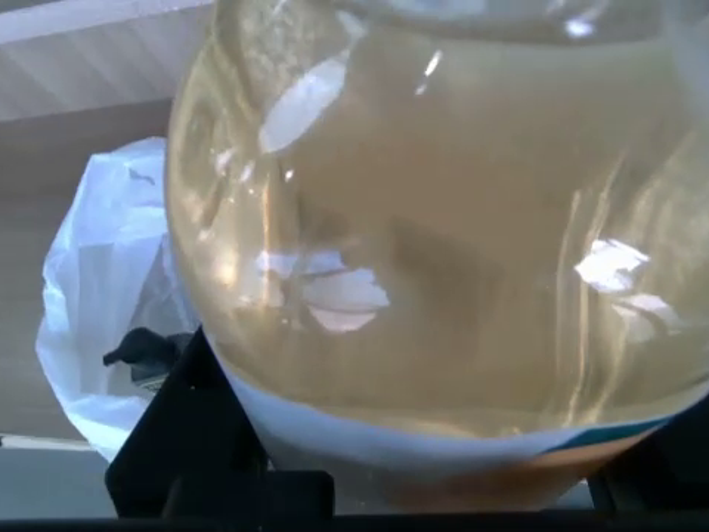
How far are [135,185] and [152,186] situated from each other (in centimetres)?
1.9

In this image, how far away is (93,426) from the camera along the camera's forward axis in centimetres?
44.0

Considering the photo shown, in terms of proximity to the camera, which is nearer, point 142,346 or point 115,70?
point 142,346

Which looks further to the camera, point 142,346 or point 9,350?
point 9,350

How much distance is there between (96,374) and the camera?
0.513m

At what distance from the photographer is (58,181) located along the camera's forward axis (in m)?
0.733

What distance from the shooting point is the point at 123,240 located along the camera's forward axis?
553 millimetres

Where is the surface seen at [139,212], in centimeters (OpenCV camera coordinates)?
(-24.2, -6.1, 54.4)

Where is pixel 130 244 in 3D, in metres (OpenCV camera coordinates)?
(-0.259, -0.025, 0.560)

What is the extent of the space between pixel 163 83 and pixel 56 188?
229 millimetres

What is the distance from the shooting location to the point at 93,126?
0.768m

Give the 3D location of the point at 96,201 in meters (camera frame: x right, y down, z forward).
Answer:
(-0.271, -0.068, 0.509)

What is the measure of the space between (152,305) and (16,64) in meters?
0.428

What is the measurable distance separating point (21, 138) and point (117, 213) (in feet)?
1.448

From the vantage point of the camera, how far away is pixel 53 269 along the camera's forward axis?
51.3 cm

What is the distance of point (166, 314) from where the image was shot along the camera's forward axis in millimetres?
554

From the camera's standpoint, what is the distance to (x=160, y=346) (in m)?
0.397

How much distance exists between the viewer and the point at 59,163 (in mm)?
753

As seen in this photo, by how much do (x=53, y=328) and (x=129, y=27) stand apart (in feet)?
1.236

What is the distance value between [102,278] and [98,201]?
0.296 ft
